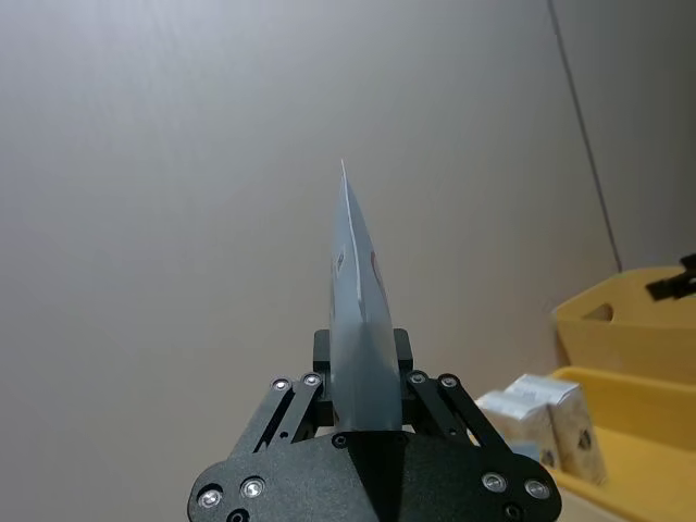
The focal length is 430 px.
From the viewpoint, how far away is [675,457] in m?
0.408

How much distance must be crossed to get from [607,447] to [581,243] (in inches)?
11.20

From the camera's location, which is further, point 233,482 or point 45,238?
point 45,238

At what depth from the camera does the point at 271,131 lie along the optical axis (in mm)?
423

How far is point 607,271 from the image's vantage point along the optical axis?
2.083ft

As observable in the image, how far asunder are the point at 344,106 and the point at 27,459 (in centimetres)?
42.2

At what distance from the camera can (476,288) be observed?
20.69 inches

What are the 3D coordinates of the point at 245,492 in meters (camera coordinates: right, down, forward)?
(-0.026, 0.059, 0.109)

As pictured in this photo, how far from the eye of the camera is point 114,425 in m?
0.351

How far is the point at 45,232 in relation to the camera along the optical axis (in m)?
0.336

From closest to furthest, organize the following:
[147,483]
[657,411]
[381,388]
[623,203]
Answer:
[381,388], [147,483], [657,411], [623,203]

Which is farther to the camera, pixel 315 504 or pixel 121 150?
pixel 121 150

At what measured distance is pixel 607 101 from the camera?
0.648 m

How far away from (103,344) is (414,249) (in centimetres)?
32.2

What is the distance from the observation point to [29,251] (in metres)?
0.330

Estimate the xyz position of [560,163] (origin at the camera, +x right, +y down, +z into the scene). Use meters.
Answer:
(0.301, -0.140, 0.600)

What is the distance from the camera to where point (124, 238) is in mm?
361

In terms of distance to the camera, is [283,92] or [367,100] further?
[367,100]

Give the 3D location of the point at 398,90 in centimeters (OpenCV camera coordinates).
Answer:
(5.9, -19.8, 49.1)

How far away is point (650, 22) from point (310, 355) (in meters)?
0.777

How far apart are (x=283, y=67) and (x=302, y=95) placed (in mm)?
32

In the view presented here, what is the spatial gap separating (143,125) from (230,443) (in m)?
0.295

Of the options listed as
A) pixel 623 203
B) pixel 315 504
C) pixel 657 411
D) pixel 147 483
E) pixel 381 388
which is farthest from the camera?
pixel 623 203
